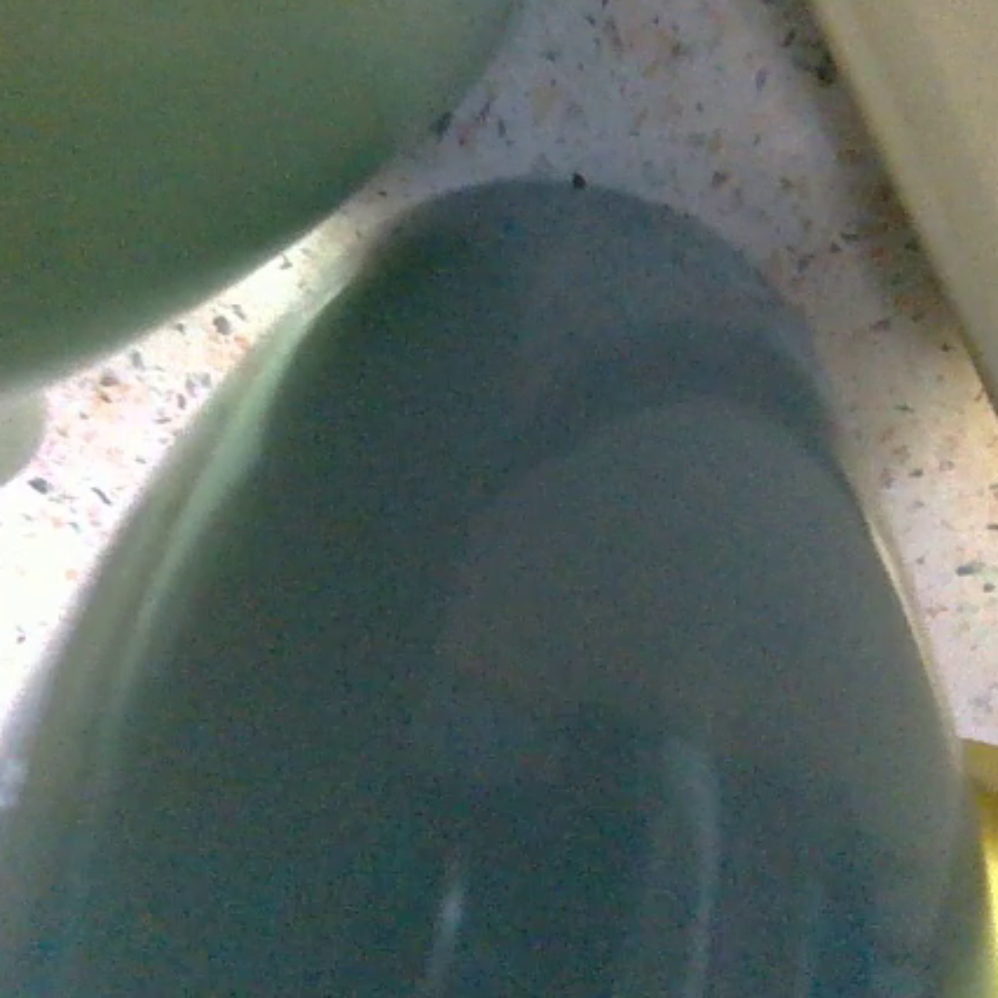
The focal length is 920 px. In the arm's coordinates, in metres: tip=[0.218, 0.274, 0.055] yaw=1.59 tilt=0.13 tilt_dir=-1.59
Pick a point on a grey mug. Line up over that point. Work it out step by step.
Grey mug: pixel (493, 650)
Going straight down, the gripper lands at: (524, 555)
Error right in the image ≈ 0.002 m
Error up in the image ≈ 0.027 m (as if seen from straight overhead; perspective puts the point's pixel below the landing spot)
Image right, in the arm's axes = (cos(yaw), sin(yaw)) = (cos(1.59), sin(1.59)) = (-0.019, 1.000)
Image up, in the arm's axes = (-sin(yaw), cos(yaw)) = (-1.000, -0.019)
Move = error right × image right + error up × image up = 0.002 × (-0.019, 1.000) + 0.027 × (-1.000, -0.019) = (-0.027, 0.001) m
Goal = tip + move = (0.218, 0.274) + (-0.027, 0.001) = (0.191, 0.275) m
Distance to move = √((-0.027)² + 0.001²) = 0.027 m
Lined up already (within 0.02 m)? 0.027 ≥ 0.02, so no
